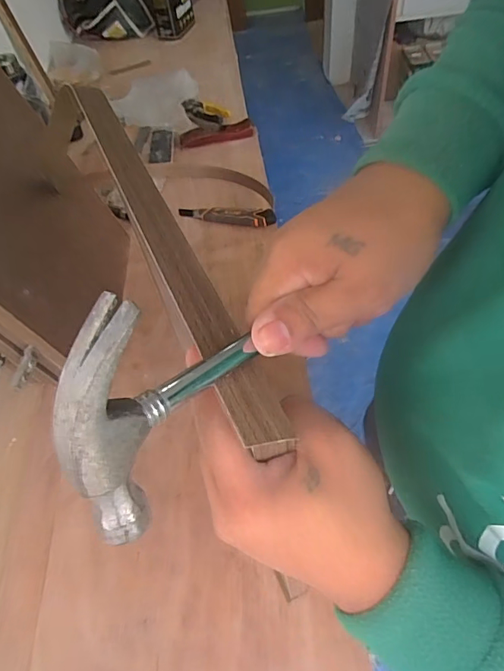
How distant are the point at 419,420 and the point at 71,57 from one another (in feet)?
5.500

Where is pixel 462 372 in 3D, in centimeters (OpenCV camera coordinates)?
(11.0, 1.9, 24.3)

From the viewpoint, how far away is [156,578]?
1.972 feet

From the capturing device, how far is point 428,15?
6.067 ft

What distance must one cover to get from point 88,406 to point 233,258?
79.0 centimetres

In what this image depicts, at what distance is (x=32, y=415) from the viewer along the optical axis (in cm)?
76.7

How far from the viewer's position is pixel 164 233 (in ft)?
0.984

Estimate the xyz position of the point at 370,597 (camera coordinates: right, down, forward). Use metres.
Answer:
(0.056, 0.124, 0.219)

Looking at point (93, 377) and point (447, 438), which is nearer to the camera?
point (93, 377)

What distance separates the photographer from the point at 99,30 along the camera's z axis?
1.655 m

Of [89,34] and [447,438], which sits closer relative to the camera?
[447,438]

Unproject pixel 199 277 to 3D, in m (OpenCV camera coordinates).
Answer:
(-0.031, -0.035, 0.277)

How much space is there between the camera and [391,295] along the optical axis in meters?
0.220

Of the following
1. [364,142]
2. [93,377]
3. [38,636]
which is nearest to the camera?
[93,377]

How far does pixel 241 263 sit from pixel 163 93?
2.252 feet

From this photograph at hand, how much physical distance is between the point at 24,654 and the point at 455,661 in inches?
22.41

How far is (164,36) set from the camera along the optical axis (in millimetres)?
1642

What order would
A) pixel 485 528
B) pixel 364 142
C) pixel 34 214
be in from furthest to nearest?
pixel 364 142 > pixel 34 214 > pixel 485 528

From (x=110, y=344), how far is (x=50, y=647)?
585 millimetres

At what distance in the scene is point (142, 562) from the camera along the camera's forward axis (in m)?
0.614

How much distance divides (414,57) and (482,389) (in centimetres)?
227.9

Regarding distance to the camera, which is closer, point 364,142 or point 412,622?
point 412,622

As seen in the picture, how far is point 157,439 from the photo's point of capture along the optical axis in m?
0.715
